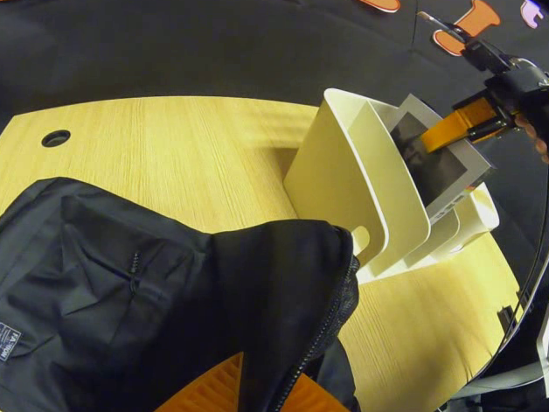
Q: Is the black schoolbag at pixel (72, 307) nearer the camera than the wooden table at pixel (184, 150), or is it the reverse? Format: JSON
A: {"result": "black schoolbag"}
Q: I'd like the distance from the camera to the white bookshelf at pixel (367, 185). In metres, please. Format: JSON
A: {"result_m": 0.29}
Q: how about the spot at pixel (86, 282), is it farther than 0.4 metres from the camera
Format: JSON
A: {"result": false}
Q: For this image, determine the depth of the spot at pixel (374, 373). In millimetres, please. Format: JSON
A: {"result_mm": 304}
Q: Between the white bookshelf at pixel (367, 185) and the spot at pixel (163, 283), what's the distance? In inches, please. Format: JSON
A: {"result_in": 10}
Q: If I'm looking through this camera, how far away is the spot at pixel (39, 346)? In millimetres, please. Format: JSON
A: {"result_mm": 172}
